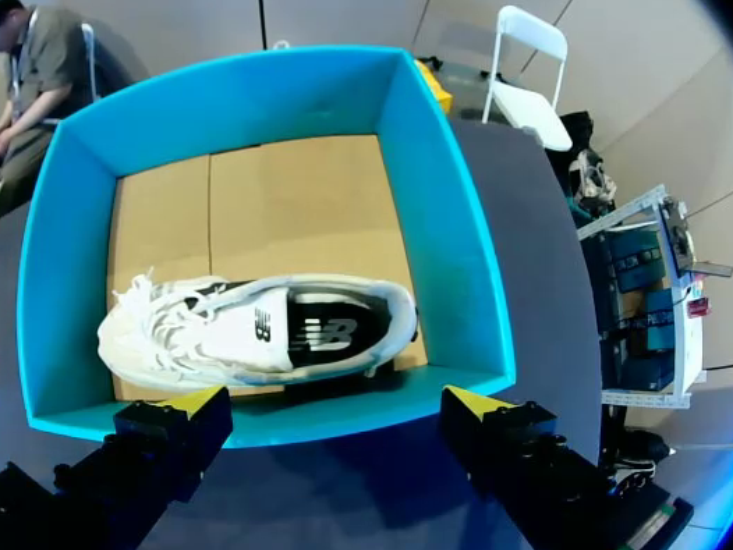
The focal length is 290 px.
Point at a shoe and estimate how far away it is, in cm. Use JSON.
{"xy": [283, 330], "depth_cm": 17.6}
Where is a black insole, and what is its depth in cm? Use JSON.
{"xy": [326, 332], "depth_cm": 24.4}
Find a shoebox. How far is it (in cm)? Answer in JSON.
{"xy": [262, 181], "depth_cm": 31.3}
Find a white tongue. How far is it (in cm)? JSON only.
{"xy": [247, 334], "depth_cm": 18.1}
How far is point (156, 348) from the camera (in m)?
0.186
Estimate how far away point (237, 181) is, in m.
0.311
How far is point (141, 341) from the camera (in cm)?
18.9
